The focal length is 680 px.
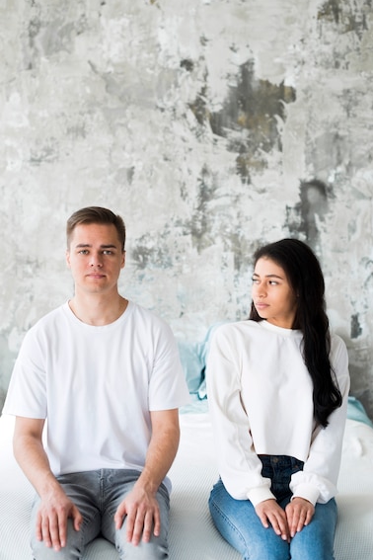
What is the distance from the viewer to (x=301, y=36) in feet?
11.3

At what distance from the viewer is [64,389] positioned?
5.88ft

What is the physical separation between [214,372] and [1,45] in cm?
240

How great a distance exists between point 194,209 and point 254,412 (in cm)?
184

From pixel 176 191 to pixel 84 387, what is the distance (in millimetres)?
1858

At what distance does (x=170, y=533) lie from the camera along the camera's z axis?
1684 millimetres

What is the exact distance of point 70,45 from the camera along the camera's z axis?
3.46m

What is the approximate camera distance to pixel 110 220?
189 centimetres

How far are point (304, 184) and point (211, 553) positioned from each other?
88.1 inches

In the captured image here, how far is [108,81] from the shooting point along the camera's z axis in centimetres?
346

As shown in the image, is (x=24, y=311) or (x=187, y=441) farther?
(x=24, y=311)

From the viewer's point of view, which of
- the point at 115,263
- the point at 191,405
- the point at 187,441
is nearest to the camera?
the point at 115,263

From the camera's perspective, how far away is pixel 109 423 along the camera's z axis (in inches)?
69.9

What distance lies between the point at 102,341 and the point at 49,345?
0.14 m

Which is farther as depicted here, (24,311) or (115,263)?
(24,311)

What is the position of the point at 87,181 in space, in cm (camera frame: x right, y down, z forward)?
(-51, -51, 348)

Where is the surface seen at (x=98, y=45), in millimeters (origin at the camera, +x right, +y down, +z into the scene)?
(-450, -1193, 3453)

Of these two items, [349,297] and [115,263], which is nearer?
[115,263]

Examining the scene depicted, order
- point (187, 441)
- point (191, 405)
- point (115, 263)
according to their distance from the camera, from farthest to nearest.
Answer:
point (191, 405)
point (187, 441)
point (115, 263)

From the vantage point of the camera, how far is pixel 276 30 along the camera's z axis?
3.45 metres

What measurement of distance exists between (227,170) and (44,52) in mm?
1108

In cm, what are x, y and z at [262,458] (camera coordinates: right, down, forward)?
(20, 47, 178)

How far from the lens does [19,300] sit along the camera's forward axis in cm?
351
